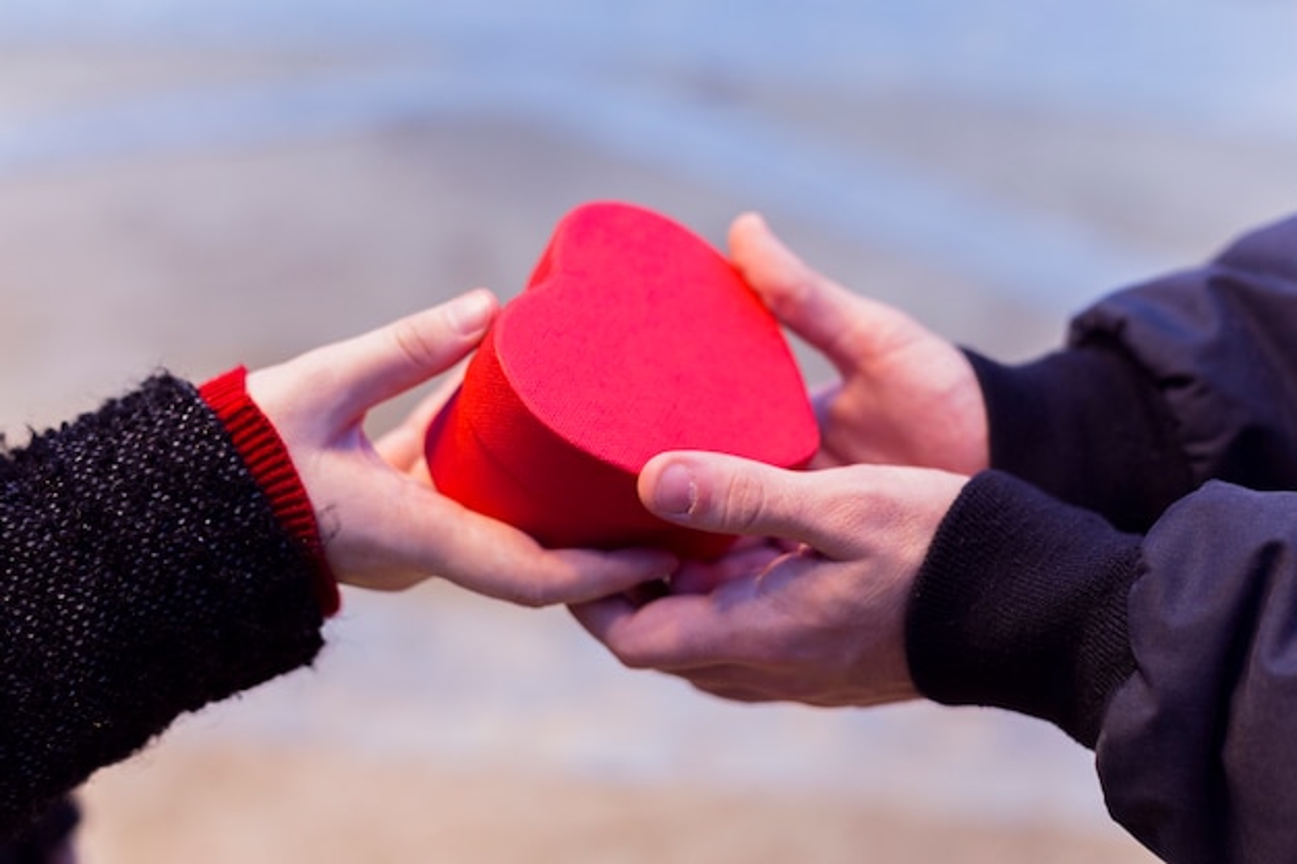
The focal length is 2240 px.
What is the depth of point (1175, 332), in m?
0.90
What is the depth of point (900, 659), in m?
0.83
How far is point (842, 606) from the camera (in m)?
0.81
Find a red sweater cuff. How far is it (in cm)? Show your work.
Pixel: (272, 473)
Edges: (220, 376), (338, 606)
Size in the image = √((338 − 220)² + (606 − 376)²) = 259 px
Actual size ≈ 9.1 cm
Depth = focal length × actual size / size in the image = 2240 × 9.1 / 259 = 78.7 cm
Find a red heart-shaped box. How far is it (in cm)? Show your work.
Pixel: (618, 386)
Edges: (448, 494), (755, 299)
Size in the image = √((755 − 448)² + (494 − 299)²) = 364 px
Actual size ≈ 13.1 cm
Depth = focal length × actual size / size in the image = 2240 × 13.1 / 364 = 80.6 cm
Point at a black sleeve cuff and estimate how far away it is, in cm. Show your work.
Pixel: (1024, 608)
Edges: (978, 475), (1086, 744)
Size in the image = √((1086 − 978)² + (744 − 475)²) = 290 px
Actual size ≈ 10.1 cm
Depth = focal length × actual size / size in the image = 2240 × 10.1 / 290 = 78.0 cm
